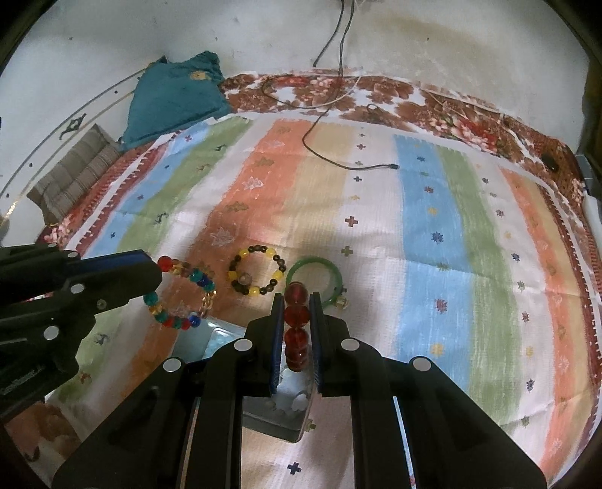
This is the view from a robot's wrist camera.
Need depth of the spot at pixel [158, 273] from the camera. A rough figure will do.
103 millimeters.

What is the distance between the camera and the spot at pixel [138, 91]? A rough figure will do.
643 millimeters.

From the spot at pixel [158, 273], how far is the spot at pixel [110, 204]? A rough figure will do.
532 millimeters.

